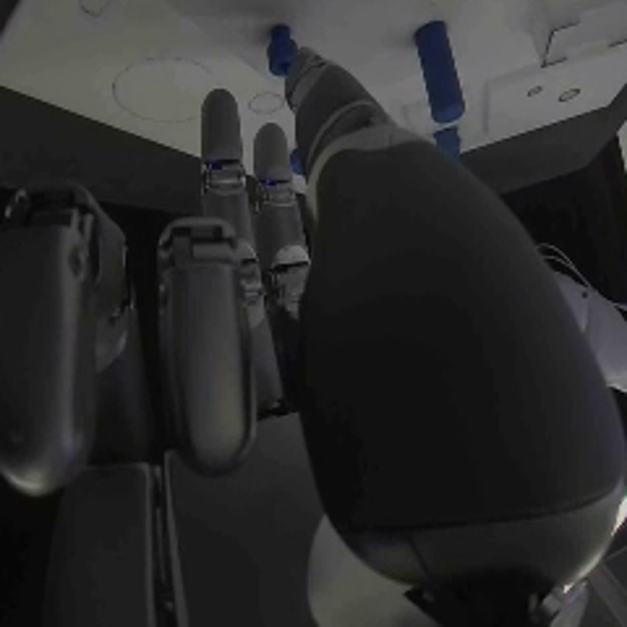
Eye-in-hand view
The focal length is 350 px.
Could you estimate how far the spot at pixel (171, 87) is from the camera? Its depth is about 16.5 cm.
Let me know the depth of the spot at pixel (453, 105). Close to 13.1 cm.
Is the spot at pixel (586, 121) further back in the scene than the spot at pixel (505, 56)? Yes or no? yes
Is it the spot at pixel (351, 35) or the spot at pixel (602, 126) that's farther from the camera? The spot at pixel (602, 126), by depth.
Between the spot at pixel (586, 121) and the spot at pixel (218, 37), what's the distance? Looks like 44.6 cm.
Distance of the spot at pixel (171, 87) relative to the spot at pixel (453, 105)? roughly 14.7 cm
